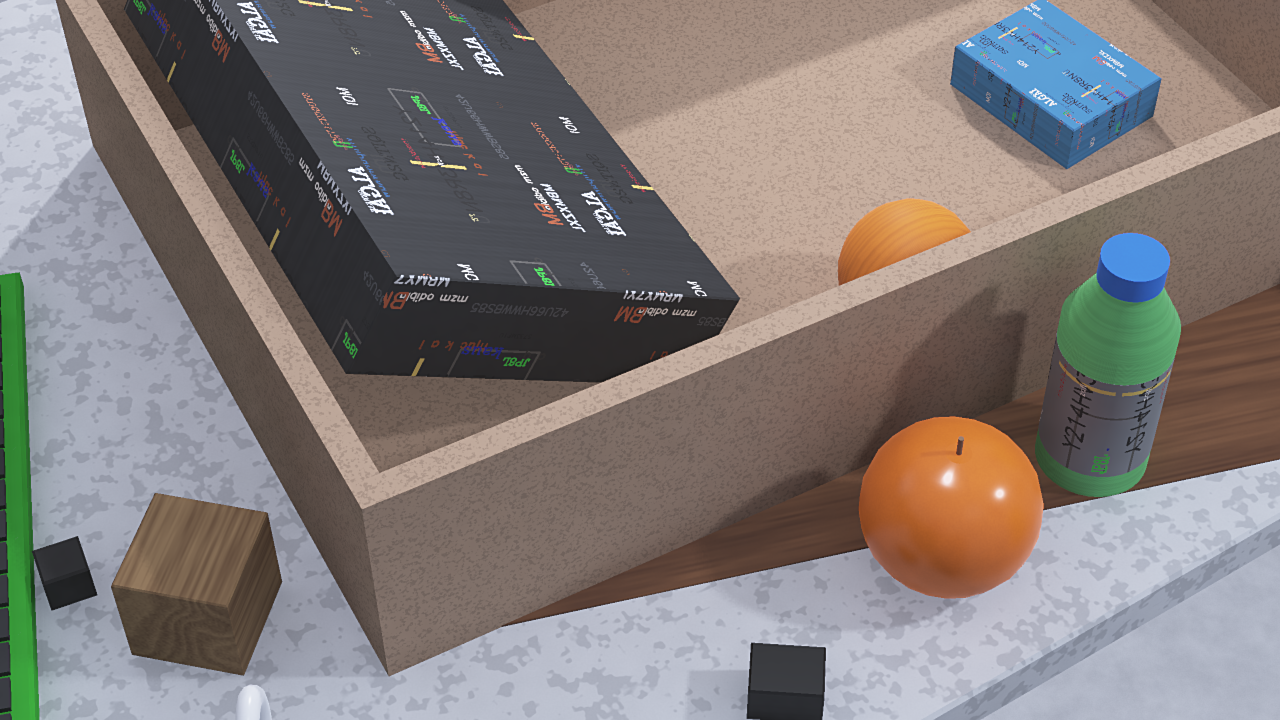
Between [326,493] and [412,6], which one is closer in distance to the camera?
[326,493]

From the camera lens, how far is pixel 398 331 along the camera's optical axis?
96.4 centimetres

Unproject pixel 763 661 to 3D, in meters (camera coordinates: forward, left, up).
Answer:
(0.963, -0.054, -0.131)

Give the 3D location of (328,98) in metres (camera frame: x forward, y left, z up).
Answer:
(1.038, 0.146, 0.123)

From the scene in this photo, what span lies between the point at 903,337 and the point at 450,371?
206mm

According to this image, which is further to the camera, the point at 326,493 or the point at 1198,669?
the point at 1198,669

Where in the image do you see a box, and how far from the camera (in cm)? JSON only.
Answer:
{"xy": [1055, 82], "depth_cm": 120.4}

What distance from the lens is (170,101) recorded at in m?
1.210

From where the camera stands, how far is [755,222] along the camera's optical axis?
3.850ft

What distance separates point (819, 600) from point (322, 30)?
1.218 ft

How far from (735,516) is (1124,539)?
0.598 ft

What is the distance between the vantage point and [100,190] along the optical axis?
119.8 cm

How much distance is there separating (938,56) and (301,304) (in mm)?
395

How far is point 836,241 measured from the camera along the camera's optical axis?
1.164 meters

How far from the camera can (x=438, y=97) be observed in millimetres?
1092

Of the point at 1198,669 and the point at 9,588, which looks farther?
the point at 1198,669

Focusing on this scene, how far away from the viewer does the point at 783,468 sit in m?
1.030

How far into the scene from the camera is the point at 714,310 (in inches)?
41.91
